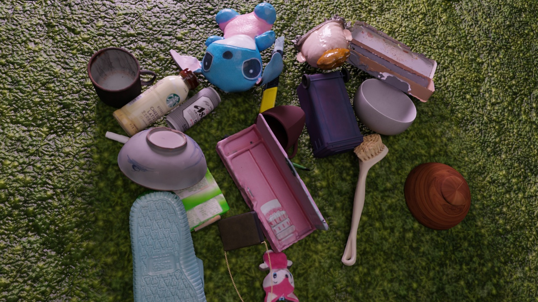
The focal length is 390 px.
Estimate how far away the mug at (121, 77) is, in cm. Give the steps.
Edge pixels: (97, 51), (137, 96)
Real size across the view: about 10.9 cm
Apparent size = sqrt((137 - 97)^2 + (96 - 51)^2) = 60 px
Distance from the camera = focal length * real size / apparent size = 390 * 10.9 / 60 = 70.8 cm
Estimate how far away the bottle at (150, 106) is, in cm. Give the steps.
Edge pixels: (120, 126), (195, 74)
Real size across the view: about 16.7 cm
Apparent size = sqrt((195 - 120)^2 + (126 - 74)^2) = 91 px
Distance from the camera = focal length * real size / apparent size = 390 * 16.7 / 91 = 71.6 cm
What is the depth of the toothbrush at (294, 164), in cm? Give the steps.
Edge pixels: (223, 136), (310, 170)
Real size across the view: about 18.5 cm
Apparent size = sqrt((310 - 223)^2 + (170 - 136)^2) = 93 px
Distance from the camera = focal length * real size / apparent size = 390 * 18.5 / 93 = 77.6 cm
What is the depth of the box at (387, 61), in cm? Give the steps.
Edge pixels: (349, 43), (434, 89)
Real size across the view: about 21.8 cm
Apparent size = sqrt((434 - 349)^2 + (89 - 43)^2) = 97 px
Distance from the camera = focal length * real size / apparent size = 390 * 21.8 / 97 = 87.6 cm
